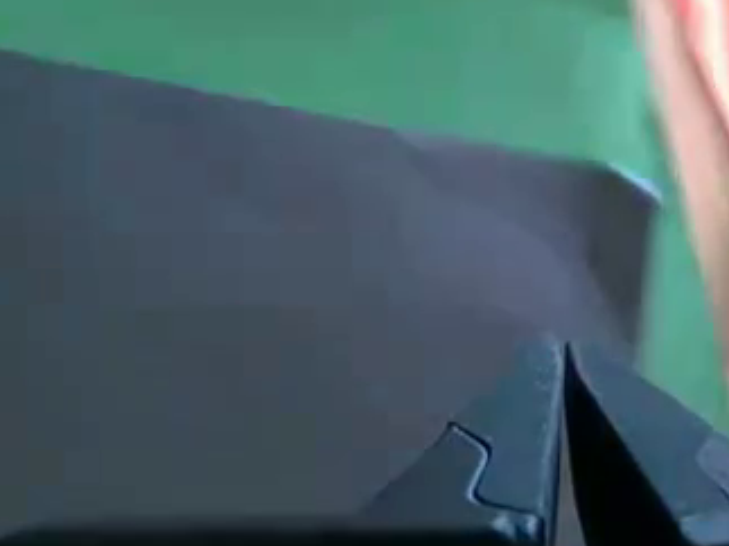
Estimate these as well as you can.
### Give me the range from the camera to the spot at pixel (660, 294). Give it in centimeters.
About 18.8 cm.

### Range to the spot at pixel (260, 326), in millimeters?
Around 198 mm.

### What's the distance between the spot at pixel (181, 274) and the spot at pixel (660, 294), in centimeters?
I get 12.8 cm.

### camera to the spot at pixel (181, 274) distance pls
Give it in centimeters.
It's 20.5 cm away.

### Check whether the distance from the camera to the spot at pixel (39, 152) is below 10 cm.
No.

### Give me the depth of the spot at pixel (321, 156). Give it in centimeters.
The spot at pixel (321, 156) sits about 21.0 cm away.

